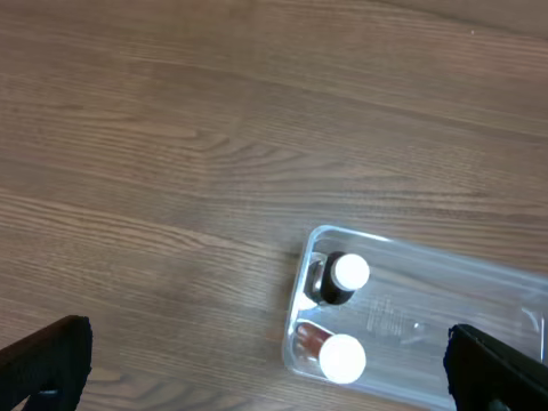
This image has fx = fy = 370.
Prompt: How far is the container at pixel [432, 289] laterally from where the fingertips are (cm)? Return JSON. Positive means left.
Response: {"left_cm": -19.2}

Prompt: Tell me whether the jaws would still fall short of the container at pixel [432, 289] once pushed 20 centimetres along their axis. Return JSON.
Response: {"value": true}

